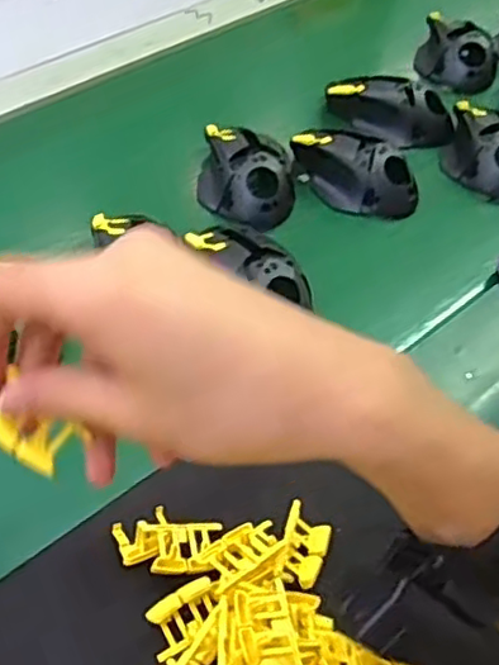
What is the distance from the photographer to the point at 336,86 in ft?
2.32

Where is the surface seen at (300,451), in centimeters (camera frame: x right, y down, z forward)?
(1.7, 4.1, 25.6)

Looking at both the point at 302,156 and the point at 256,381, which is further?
the point at 302,156

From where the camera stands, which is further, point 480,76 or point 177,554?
point 480,76

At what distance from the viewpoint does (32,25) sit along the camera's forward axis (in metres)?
0.82

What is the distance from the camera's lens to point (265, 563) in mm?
382

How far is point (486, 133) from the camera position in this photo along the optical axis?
0.65m

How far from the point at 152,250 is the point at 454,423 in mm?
122

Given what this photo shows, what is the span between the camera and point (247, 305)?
25.7cm

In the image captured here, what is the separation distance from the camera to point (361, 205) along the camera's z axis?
0.62 m

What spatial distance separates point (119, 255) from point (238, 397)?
6.4 centimetres

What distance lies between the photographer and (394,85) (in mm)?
701

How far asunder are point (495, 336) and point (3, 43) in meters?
0.59

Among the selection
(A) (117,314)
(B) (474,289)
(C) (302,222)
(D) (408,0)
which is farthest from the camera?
(D) (408,0)

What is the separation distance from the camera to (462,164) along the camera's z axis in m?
0.66

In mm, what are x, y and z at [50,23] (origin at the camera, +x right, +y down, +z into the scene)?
(-217, -333, 823)

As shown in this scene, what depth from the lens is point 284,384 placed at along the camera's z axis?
0.821 ft

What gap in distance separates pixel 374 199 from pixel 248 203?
10.1 centimetres

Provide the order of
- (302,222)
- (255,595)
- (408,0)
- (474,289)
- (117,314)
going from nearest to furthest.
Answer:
(117,314)
(255,595)
(474,289)
(302,222)
(408,0)

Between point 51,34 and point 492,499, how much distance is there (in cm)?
72.8

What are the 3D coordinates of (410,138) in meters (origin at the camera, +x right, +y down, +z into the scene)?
(0.139, -0.168, 0.688)

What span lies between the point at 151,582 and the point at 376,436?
0.595 ft

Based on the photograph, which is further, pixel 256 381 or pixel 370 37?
pixel 370 37
